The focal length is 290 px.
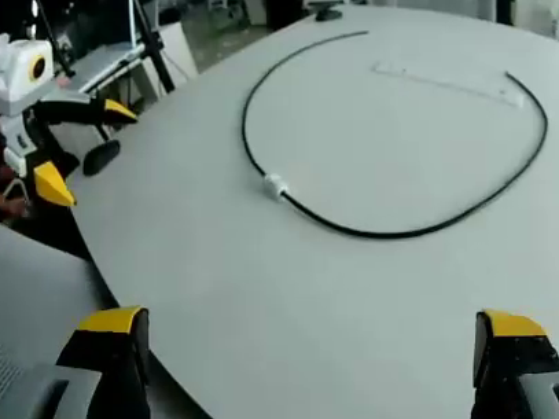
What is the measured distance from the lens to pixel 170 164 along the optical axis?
17.85 inches

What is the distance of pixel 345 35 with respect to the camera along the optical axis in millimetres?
688

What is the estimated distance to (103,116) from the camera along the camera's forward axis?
29.0 centimetres

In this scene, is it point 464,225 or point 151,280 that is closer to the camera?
point 464,225

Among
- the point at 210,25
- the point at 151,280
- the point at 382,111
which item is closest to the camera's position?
the point at 151,280

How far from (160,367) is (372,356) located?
8.04 inches

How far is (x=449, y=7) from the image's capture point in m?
0.73

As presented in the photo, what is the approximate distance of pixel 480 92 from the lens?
389 mm

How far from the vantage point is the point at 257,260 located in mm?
298

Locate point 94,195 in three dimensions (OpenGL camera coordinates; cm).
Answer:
(-34.2, 1.5, -46.0)

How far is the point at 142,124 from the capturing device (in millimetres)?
598

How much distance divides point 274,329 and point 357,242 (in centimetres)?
11.7

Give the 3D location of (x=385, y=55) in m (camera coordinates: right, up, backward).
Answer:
(0.232, 0.336, -0.547)

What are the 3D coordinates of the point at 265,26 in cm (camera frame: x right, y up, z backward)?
(-22.6, 247.5, -341.9)

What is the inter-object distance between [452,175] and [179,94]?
629mm

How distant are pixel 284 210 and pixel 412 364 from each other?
212 mm

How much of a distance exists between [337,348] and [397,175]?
0.21 meters

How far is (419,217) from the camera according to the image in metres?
0.28

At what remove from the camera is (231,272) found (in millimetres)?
296

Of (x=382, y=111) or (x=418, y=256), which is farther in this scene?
(x=382, y=111)

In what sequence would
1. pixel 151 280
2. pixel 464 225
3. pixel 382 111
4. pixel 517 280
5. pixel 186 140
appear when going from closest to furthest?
pixel 517 280 < pixel 464 225 < pixel 151 280 < pixel 382 111 < pixel 186 140

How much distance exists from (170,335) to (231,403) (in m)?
0.09

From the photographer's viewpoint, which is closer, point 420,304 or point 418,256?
point 420,304
